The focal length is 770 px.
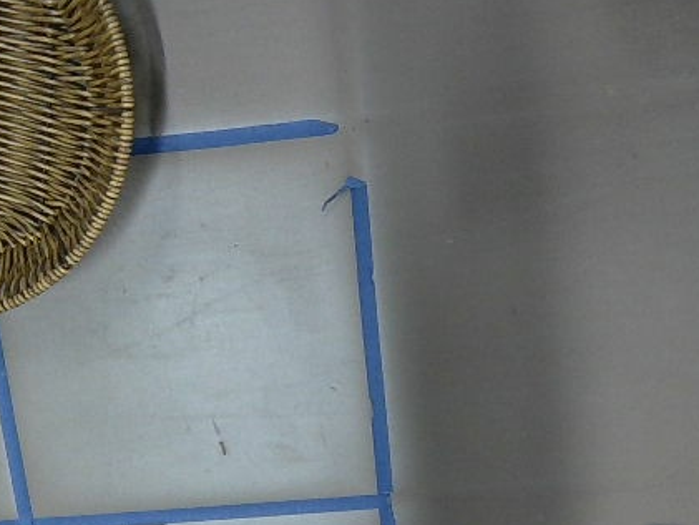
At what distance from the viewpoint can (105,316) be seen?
1.527 ft

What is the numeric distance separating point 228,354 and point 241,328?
0.019 m

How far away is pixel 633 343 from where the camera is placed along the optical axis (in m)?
0.464

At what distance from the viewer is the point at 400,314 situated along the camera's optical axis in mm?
463

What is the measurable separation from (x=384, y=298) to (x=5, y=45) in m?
0.261

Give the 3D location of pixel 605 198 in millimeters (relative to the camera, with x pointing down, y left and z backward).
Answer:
(-37, -148, -452)

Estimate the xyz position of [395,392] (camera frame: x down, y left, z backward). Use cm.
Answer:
(8.0, -2.9, -47.0)

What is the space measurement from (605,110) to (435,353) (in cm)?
17.0

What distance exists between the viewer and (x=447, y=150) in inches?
17.67

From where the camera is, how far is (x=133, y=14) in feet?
1.443

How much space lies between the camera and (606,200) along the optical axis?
452 millimetres

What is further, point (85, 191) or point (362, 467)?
point (362, 467)

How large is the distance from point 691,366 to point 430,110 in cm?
21.9

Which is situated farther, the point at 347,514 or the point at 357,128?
the point at 347,514

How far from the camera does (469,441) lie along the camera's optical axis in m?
0.474

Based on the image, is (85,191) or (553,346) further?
(553,346)

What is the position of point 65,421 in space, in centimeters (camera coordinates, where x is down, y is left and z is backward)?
(10.0, 17.9, -47.6)

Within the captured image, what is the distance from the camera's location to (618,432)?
18.59 inches

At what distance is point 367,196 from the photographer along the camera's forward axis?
453 millimetres

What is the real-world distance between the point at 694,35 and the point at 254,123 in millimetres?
252

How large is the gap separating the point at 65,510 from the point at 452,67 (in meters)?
0.365
